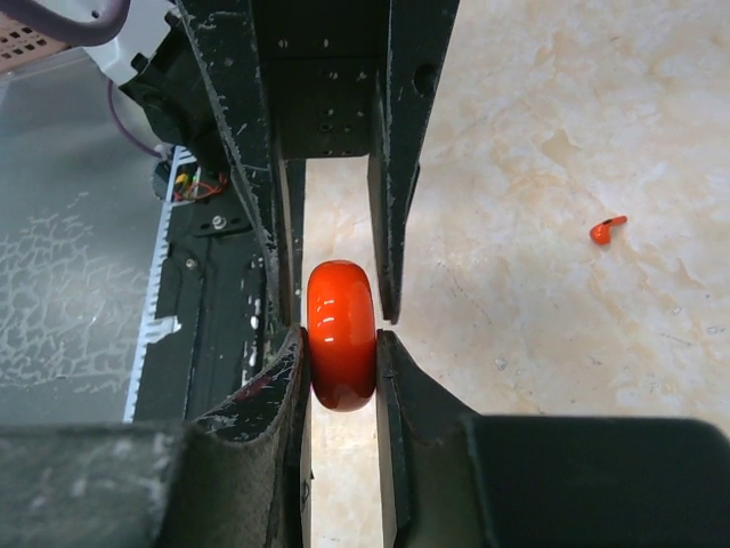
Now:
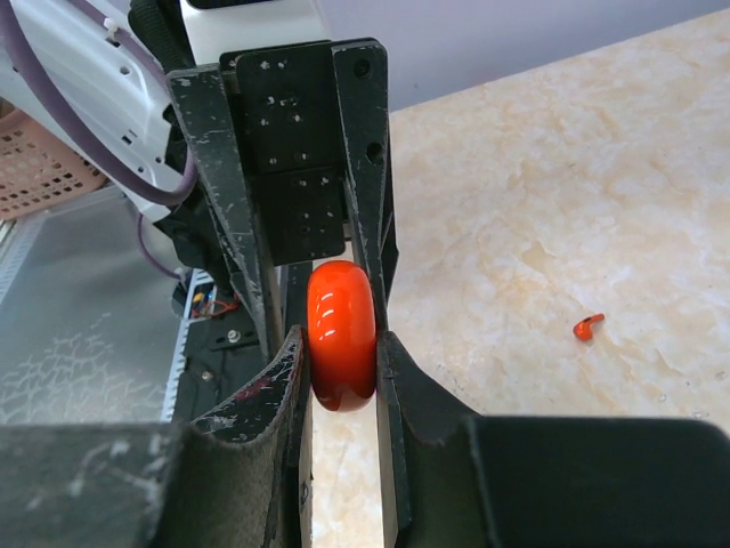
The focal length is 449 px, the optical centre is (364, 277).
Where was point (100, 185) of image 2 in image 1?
[67, 45]
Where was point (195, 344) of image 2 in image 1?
[178, 229]
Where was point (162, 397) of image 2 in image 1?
[145, 284]
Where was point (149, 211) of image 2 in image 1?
[113, 72]
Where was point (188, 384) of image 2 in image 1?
[172, 271]
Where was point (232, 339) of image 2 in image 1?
[217, 226]
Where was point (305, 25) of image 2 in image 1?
out of view
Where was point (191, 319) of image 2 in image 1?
[173, 202]
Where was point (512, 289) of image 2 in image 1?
[527, 183]
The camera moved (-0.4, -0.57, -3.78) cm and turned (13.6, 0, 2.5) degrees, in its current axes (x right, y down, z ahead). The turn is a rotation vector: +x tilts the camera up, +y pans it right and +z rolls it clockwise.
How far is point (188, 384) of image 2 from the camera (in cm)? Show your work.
Match in image 1: (172, 271)
Lens distortion: small
Corrected for the turn = (172, 271) rotated by (-13.6, 0, -2.5) degrees = (169, 388)
Disparity in x = 169 - 188 = -19 px
Pixels from centre = 169 - 364 = -195 px
Depth = (focal length × move right - pixels from centre × move ahead) / disparity = (449 × (-0.4) - (-195) × (-3.78)) / (-19) = (-179.6 - 737.1) / (-19) = -916.7 / (-19) = 48.2 cm
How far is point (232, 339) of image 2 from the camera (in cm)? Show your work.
Match in image 1: (217, 226)
Lens distortion: small
Corrected for the turn = (217, 226) rotated by (-13.6, 0, -2.5) degrees = (217, 340)
Disparity in x = 217 - 232 = -15 px
Pixels from centre = 217 - 364 = -147 px
Depth = (focal length × move right - pixels from centre × move ahead) / disparity = (449 × (-0.4) - (-147) × (-3.78)) / (-15) = (-179.6 - 555.66) / (-15) = -735.26 / (-15) = 49.0 cm
